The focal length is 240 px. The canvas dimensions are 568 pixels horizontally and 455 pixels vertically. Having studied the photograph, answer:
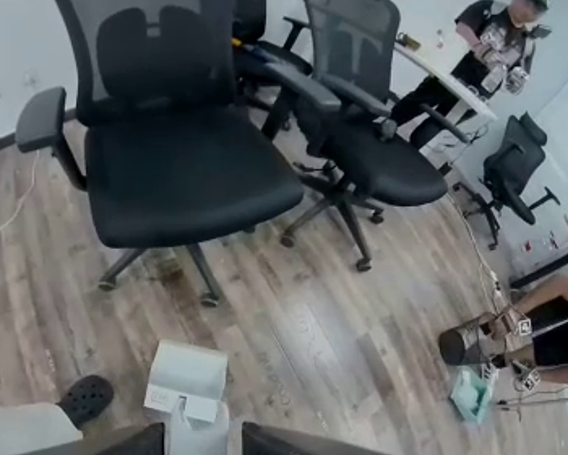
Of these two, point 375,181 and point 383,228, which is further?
point 383,228

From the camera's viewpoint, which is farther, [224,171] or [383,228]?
[383,228]

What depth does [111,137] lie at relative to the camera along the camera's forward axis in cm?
55.4

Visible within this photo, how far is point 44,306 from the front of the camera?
55.9 centimetres

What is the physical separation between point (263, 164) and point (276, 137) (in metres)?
1.048

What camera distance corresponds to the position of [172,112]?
682mm

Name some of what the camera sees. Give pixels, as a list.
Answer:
- dustpan (189, 374)

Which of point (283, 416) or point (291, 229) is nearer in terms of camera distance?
point (283, 416)

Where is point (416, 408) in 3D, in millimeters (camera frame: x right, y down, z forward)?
(658, 734, 909)

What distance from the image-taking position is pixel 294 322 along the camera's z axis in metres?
0.901

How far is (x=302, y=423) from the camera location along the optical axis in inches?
27.25

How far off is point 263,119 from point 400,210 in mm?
1000

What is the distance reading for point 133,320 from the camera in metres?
0.670

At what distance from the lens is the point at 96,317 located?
62.1cm

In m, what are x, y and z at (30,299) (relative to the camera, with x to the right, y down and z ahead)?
(-0.895, 0.197, 0.545)

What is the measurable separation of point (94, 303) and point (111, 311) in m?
0.072

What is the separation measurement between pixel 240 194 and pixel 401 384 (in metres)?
1.033

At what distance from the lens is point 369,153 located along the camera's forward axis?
0.880m
